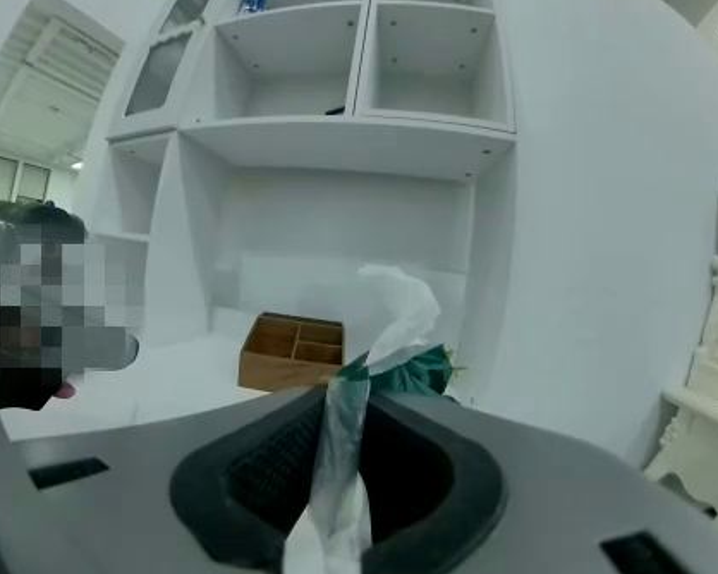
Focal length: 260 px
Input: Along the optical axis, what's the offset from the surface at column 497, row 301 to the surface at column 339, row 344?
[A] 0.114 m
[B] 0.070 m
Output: [A] 0.114 m
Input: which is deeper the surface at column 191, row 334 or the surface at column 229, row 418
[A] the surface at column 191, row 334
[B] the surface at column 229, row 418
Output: [A] the surface at column 191, row 334
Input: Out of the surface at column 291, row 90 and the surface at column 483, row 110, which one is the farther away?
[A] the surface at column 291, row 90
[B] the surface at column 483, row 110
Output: [A] the surface at column 291, row 90
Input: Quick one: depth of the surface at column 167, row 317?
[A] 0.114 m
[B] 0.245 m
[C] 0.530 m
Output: [C] 0.530 m
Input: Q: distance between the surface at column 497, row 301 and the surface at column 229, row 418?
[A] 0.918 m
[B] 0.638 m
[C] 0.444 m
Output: [C] 0.444 m
